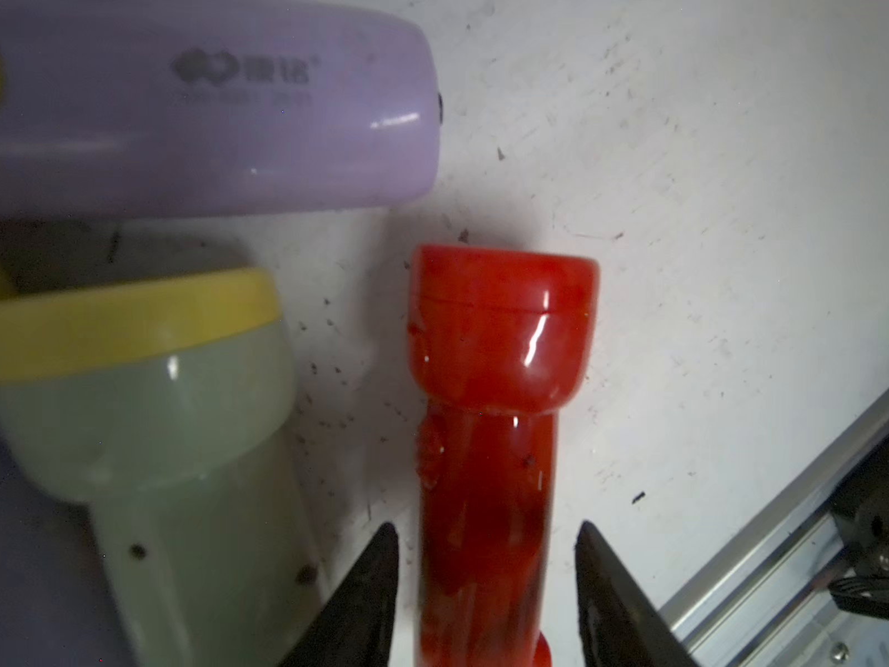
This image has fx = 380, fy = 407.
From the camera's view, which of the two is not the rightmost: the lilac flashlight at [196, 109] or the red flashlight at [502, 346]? the lilac flashlight
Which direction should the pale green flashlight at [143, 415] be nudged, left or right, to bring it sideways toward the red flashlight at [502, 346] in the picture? right
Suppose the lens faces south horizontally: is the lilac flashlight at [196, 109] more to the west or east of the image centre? east
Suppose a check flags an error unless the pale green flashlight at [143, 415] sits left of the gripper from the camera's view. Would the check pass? yes
